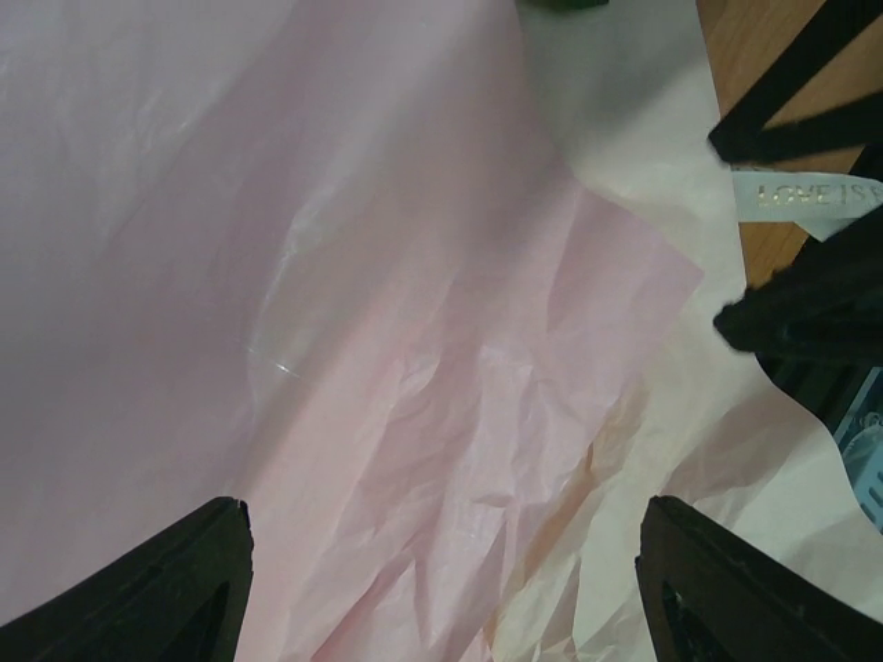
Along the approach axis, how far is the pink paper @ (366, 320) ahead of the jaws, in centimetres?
11.3
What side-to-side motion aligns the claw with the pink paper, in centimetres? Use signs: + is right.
-2.9
